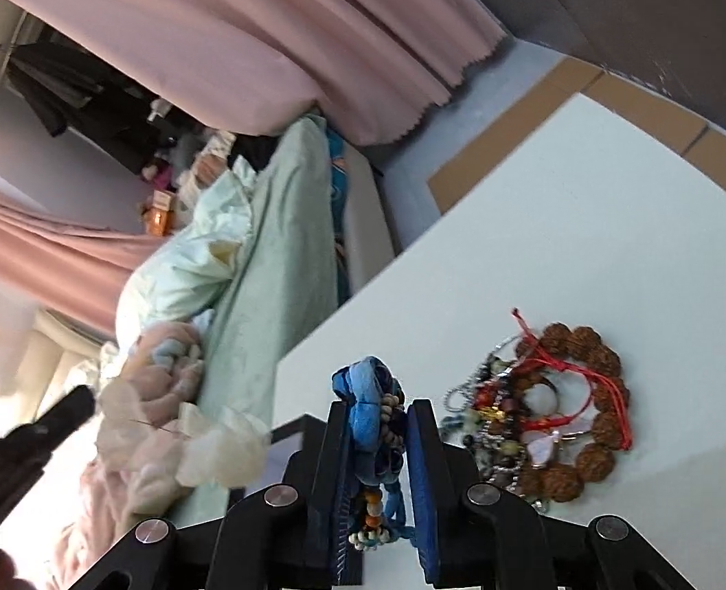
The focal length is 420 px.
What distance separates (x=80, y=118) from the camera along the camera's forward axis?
67.09 inches

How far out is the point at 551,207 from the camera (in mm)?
274

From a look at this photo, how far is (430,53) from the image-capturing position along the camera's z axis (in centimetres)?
141.0

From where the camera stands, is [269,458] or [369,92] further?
[369,92]

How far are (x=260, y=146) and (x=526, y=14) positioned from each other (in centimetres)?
102.9

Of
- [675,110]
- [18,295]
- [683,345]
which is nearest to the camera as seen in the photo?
[683,345]

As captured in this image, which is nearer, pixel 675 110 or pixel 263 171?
pixel 675 110

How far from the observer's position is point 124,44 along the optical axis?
1.184m

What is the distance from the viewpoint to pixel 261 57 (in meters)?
1.334

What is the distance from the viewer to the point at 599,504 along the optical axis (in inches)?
6.04

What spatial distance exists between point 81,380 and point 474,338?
2240mm

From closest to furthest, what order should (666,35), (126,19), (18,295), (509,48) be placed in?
(666,35) < (126,19) < (509,48) < (18,295)

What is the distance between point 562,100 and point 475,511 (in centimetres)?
126.3

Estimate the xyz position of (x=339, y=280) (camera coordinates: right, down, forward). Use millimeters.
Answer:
(-46, -29, 843)

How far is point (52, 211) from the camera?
5.853 feet

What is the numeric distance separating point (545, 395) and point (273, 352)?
0.407m

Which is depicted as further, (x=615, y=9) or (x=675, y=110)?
(x=675, y=110)

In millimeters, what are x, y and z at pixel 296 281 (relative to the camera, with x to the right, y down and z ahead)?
(-109, -23, 687)

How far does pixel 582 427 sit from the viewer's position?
177 mm

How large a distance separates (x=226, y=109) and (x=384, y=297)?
1.273 meters

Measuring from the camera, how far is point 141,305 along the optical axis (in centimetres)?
164.4

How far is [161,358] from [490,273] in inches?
24.03

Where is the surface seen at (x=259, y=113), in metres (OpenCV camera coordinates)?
(-0.368, -0.644, 1.376)
